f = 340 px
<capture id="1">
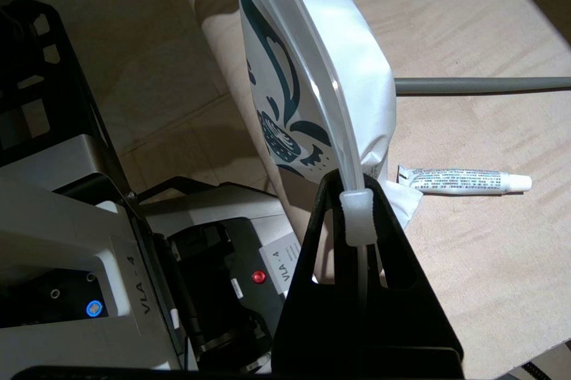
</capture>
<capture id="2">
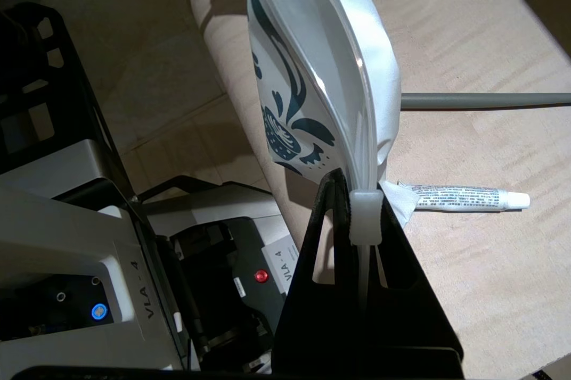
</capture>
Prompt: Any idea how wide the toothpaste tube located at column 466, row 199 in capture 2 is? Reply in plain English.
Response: Somewhere near 1.5cm.

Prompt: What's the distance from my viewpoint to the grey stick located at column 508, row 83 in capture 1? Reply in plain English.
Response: Approximately 21.3cm.

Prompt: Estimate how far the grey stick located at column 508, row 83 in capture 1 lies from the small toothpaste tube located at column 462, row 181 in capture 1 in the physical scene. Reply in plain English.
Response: My estimate is 7.4cm.

